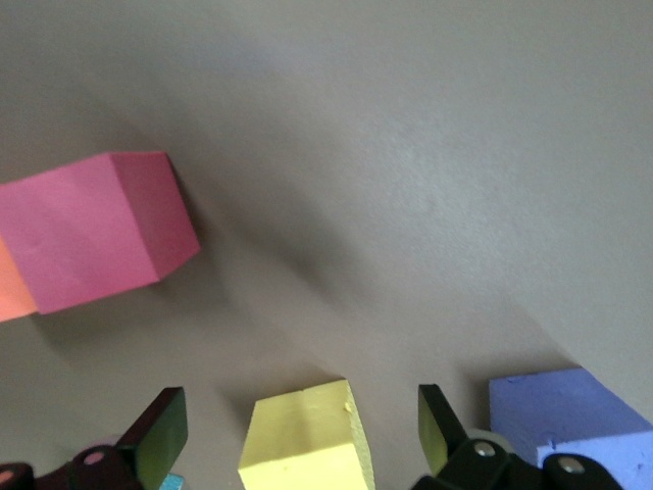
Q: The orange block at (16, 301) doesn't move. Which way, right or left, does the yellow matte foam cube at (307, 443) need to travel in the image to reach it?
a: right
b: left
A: b
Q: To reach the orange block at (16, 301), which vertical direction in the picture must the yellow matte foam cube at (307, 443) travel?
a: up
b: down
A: a
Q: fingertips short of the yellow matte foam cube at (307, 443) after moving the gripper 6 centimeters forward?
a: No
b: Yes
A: a
